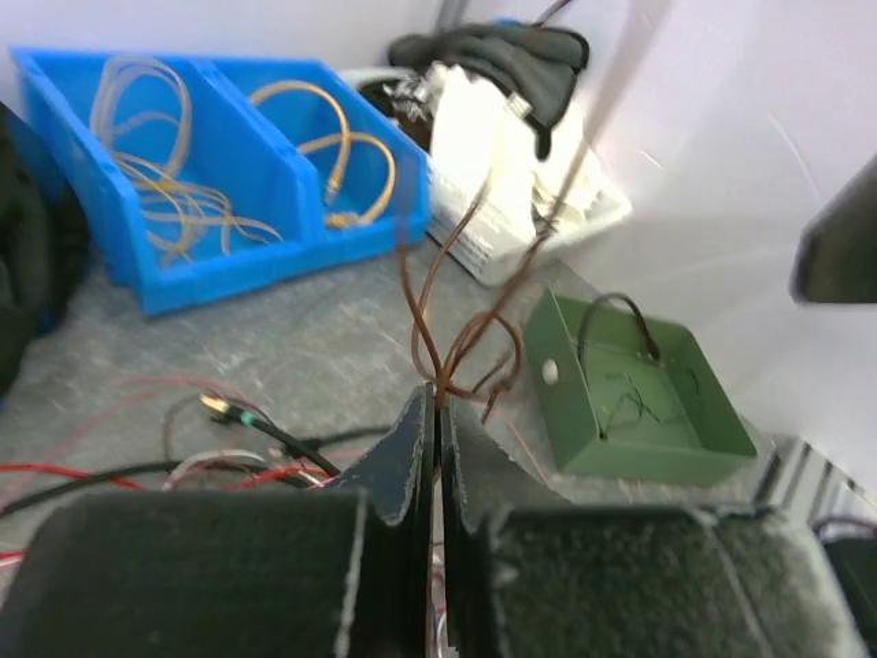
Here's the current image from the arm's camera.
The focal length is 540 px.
[request] Find the true width of the green box. In cm, please. Answer in JSON.
[reply] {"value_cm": 21.3}
